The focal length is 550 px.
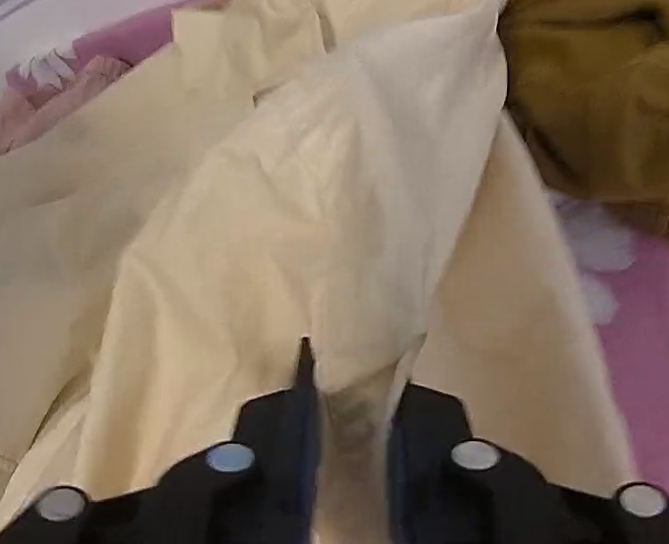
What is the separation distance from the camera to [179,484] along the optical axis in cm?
7.4

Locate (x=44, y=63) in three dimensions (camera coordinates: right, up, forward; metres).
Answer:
(-0.355, 0.244, 0.577)

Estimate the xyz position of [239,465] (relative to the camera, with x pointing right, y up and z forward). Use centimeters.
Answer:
(-1.4, -2.9, 7.9)

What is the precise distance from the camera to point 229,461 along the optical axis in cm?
8.0

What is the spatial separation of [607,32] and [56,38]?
62.6 centimetres

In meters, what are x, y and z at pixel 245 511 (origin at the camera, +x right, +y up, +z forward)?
(-0.013, -0.035, 0.076)

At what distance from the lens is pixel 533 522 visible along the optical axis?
6.6cm

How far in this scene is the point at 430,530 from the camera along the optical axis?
0.073 m

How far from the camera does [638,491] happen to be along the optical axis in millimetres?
69

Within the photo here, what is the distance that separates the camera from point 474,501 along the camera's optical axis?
2.97 inches

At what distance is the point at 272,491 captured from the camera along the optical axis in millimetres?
79

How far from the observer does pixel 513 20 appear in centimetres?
26.2

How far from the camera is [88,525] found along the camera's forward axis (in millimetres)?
69
